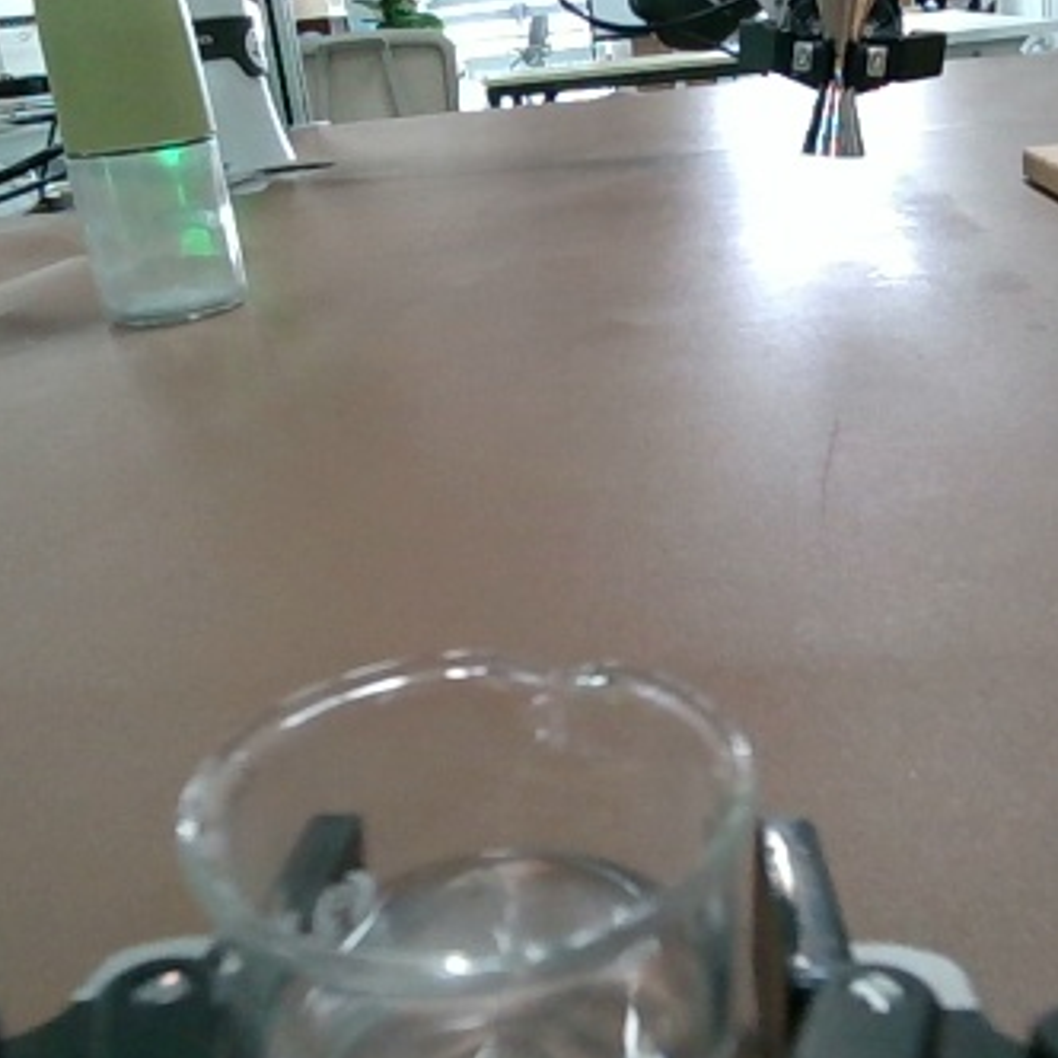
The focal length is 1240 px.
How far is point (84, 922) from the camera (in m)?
0.183
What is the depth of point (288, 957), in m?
0.125
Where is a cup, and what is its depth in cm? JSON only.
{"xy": [470, 868], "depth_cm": 17.2}
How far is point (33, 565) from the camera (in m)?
0.321
